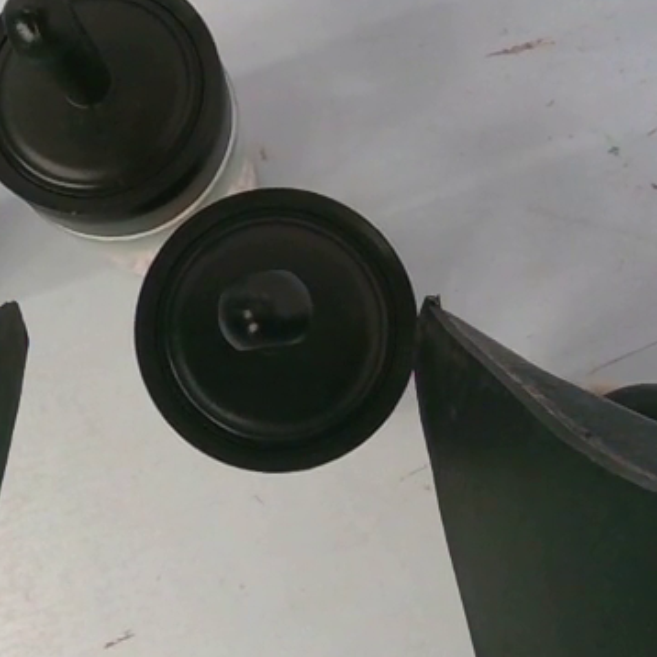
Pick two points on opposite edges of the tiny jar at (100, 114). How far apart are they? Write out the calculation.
True size ≈ 5.9 cm
Opposite edges: (7, 186), (208, 32)
Size in the image = √((208 - 7)² + (186 - 32)²) = 253 px
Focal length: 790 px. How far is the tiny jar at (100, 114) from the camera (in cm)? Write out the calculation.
Depth = focal length · true size / size in the image = 790 · 5.9 / 253 = 18.4 cm
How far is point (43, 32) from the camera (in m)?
0.15
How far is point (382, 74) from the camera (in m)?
0.29
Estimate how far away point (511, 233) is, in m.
0.28
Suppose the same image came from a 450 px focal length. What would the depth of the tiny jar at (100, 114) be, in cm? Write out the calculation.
Depth = focal length · true size / size in the image = 450 · 5.9 / 253 = 10.5 cm
